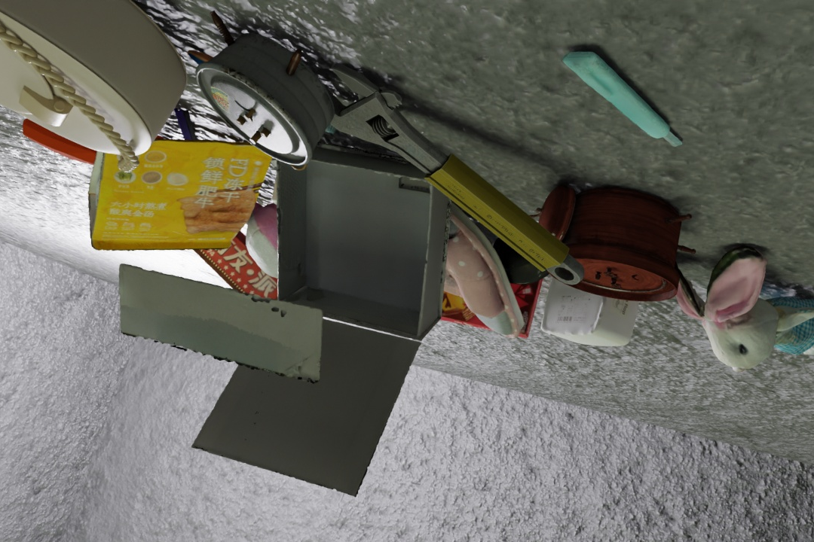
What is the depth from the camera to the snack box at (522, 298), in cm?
95.7
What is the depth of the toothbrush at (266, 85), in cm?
58.9
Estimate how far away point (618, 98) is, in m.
0.45
